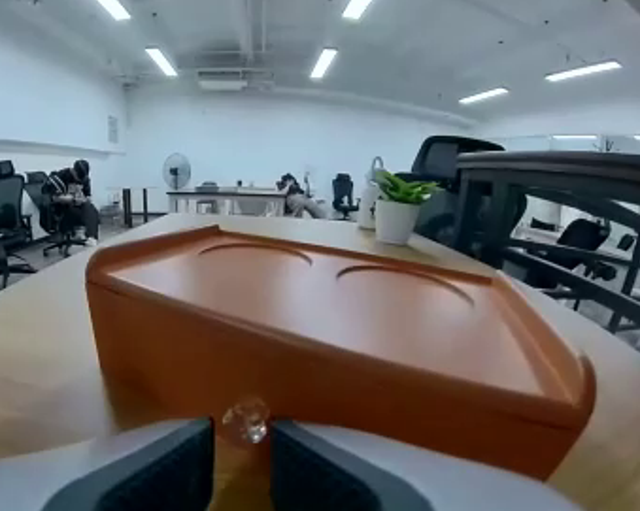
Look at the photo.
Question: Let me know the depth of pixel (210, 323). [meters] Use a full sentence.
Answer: Pixel (210, 323) has a depth from the camera of 0.11m.

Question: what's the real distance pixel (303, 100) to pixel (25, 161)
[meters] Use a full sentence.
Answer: A string stretched from pixel (303, 100) to pixel (25, 161) would measure 5.17m.

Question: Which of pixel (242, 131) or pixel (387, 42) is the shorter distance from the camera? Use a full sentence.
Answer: For pixel (242, 131) versus pixel (387, 42), closer to the camera is pixel (387, 42).

